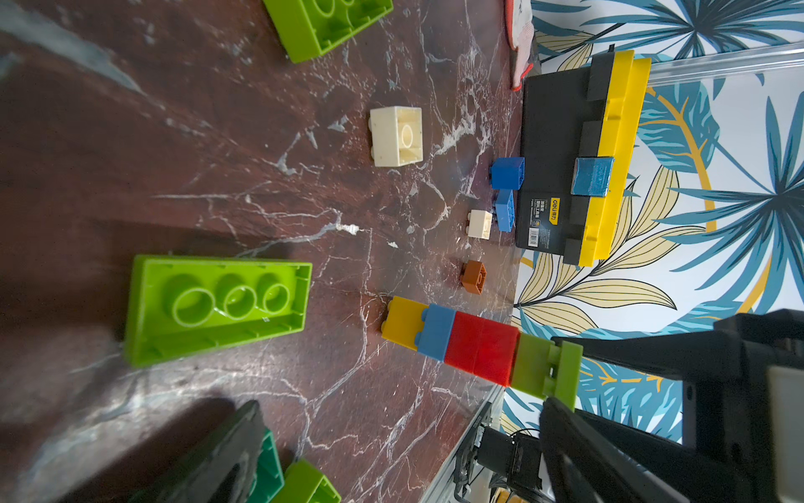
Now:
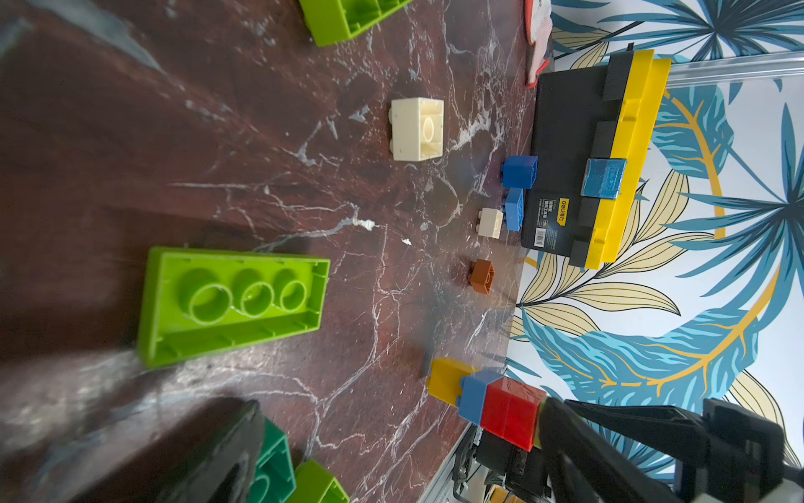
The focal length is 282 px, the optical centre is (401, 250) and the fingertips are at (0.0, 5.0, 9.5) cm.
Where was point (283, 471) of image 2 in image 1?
[271, 468]
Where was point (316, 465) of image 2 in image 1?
[308, 466]
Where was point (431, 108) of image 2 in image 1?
[408, 116]
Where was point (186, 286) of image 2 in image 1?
[169, 291]
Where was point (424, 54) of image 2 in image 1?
[403, 64]
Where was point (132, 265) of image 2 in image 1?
[118, 272]
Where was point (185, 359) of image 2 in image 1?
[169, 359]
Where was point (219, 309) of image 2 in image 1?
[203, 312]
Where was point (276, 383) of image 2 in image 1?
[264, 384]
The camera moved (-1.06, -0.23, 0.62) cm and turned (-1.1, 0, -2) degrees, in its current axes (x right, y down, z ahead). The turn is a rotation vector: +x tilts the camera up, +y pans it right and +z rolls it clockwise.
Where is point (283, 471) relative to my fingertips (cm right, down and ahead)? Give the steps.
In image 1: (271, 468)
Lens distortion: small
Corrected for the turn = (271, 468) rotated by (1.1, 0, 2) degrees = (266, 455)
Disparity in x = 266 - 283 = -17 px
Pixels from centre = 266 - 401 = -135 px
Depth = (focal length * move right - pixels from centre * move ahead) / disparity = (282 * (-1.06) - (-135) * 0.62) / (-17) = (-298.92 - (-83.7)) / (-17) = -215.22 / (-17) = 12.7 cm
Right of the camera ≈ -5.3 cm
Down from the camera ≈ 9.4 cm
Offset = (right, down, depth) - fingertips = (-5.3, 9.4, 12.7) - (0.0, 5.0, 9.5) = (-5.3, 4.4, 3.2) cm
Between the fingers? no
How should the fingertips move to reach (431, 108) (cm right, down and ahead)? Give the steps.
In image 1: (408, 116)
Lens distortion: small
Corrected for the turn = (408, 116) rotated by (1.1, 0, 2) degrees = (413, 110)
Disparity in x = 413 - 431 = -18 px
Pixels from centre = 413 - 401 = 12 px
Depth = (focal length * move right - pixels from centre * move ahead) / disparity = (282 * (-1.06) - 12 * 0.62) / (-18) = (-298.92 - 7.44) / (-18) = -306.36 / (-18) = 17.0 cm
Right of the camera ≈ 1.8 cm
Down from the camera ≈ -8.0 cm
Offset = (right, down, depth) - fingertips = (1.8, -8.0, 17.0) - (0.0, 5.0, 9.5) = (1.8, -13.0, 7.5) cm
Between the fingers? no
